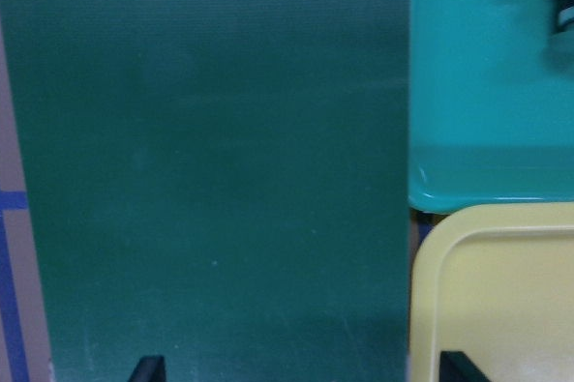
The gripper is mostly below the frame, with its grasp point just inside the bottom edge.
- Is the fingertip distance to the yellow tray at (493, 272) shorter than 30 cm?
- yes
